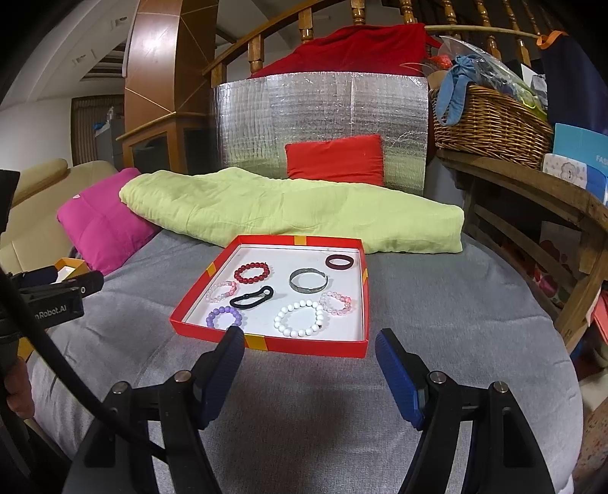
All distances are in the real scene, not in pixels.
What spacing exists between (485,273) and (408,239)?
0.188 metres

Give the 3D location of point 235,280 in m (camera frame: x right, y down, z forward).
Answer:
(-0.125, 0.022, 0.393)

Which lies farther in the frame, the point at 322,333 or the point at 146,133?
the point at 146,133

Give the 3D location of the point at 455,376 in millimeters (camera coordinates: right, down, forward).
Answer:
(173, 127, 212)

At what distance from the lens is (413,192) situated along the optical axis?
0.914m

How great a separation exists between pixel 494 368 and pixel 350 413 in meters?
0.199

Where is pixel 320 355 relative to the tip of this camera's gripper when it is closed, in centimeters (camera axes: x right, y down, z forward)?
(1.3, 6.5, 12.9)

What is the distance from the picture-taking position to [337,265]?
40.7 centimetres

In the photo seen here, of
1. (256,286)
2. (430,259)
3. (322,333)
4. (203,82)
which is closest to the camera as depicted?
(322,333)

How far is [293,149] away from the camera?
91.1 centimetres

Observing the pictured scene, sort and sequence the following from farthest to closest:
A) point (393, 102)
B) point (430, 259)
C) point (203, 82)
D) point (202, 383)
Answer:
point (203, 82) → point (393, 102) → point (430, 259) → point (202, 383)

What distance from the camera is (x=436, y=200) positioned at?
3.104ft

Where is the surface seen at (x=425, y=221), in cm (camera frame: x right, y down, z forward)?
(24.4, -9.7, 43.7)

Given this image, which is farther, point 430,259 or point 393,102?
point 393,102

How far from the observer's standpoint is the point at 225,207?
494 millimetres

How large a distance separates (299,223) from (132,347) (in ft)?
1.295

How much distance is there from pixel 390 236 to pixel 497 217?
25.36 inches

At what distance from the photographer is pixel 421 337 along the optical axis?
27.4cm

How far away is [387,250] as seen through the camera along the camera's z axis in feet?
1.543

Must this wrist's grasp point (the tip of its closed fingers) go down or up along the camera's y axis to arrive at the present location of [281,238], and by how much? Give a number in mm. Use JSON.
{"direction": "up", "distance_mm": 98}

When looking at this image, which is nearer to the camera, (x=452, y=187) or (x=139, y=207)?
(x=139, y=207)

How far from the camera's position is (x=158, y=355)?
9.87 inches

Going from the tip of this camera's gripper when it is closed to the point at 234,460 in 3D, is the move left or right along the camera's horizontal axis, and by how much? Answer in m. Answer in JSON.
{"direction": "left", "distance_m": 0.067}

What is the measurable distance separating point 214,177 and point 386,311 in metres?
0.691

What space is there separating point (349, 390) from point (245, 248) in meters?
0.371

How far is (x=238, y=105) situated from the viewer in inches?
33.55

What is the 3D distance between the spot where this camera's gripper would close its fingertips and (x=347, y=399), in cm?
12.9
